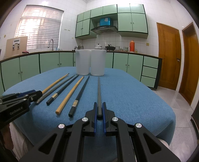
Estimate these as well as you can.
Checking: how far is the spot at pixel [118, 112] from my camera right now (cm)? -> The camera is 12.2 cm from the spot at pixel [118, 112].
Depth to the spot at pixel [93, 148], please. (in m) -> Estimated at 0.067 m.
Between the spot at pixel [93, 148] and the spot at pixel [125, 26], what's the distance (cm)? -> 220.7 cm or so.
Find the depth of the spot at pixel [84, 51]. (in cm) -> I'd say 33.1 cm.
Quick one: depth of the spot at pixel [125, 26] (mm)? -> 1458 mm or so.
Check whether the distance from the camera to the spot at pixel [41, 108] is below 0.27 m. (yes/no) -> yes
